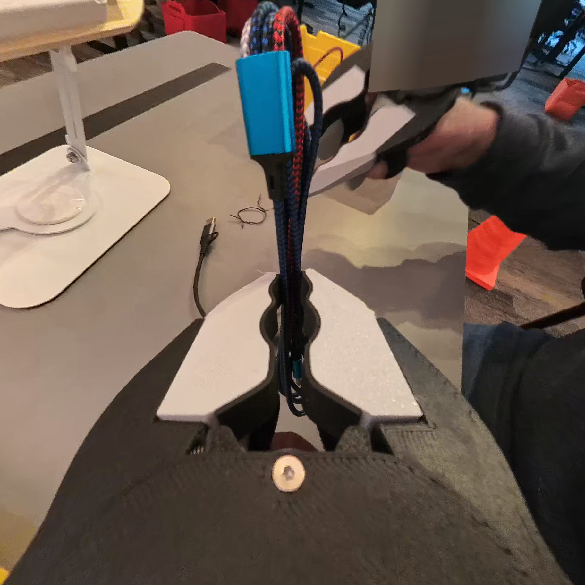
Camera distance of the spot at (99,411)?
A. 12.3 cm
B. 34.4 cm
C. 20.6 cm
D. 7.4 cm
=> C
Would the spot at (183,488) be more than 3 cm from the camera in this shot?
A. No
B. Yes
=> B
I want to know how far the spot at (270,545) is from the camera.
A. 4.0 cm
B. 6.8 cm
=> A
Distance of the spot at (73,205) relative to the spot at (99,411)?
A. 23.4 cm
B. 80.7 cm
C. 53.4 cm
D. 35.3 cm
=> A
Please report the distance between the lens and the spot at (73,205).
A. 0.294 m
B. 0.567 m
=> A
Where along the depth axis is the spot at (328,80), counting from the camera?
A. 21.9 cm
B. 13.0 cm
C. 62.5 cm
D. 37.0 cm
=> A
